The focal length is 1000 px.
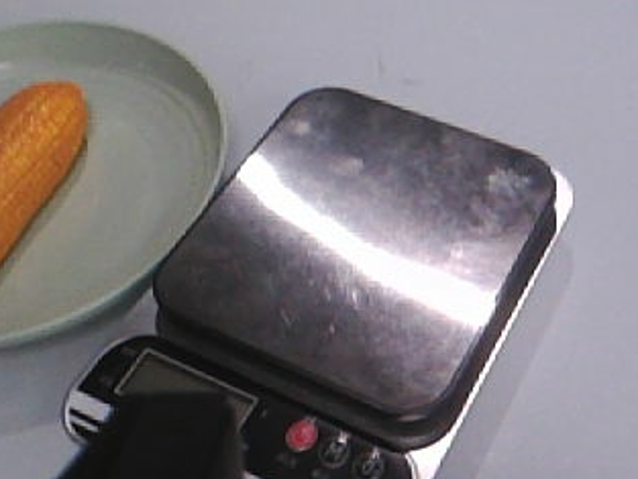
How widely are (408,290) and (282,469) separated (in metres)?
0.085

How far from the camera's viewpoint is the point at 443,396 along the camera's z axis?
37.9cm

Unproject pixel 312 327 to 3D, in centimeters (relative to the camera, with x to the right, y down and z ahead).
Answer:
(-0.2, 3.5, 40.4)

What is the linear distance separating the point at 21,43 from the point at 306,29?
0.151m

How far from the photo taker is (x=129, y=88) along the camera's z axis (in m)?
0.542

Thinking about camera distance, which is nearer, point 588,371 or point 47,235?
point 588,371

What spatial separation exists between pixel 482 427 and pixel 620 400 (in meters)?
0.059

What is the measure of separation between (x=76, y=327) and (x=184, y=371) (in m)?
0.072

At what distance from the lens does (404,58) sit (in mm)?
551

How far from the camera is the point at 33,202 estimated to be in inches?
19.10

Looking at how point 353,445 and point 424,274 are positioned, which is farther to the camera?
point 424,274

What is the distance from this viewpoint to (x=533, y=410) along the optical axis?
0.411 m

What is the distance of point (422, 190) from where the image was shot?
0.440 m

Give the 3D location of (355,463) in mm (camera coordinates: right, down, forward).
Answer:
(14, 83, 381)

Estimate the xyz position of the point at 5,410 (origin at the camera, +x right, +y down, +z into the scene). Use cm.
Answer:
(-12.9, 7.0, 44.4)

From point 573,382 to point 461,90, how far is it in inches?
7.19

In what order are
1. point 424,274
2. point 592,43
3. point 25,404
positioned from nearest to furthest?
point 424,274
point 25,404
point 592,43

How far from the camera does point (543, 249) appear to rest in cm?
42.2

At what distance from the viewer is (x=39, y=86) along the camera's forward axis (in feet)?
1.656

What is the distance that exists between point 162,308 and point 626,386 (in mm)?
195

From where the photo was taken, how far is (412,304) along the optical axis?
40.4 cm

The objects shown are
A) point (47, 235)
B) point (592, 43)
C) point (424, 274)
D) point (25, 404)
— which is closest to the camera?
point (424, 274)

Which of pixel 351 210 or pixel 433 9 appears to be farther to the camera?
pixel 433 9
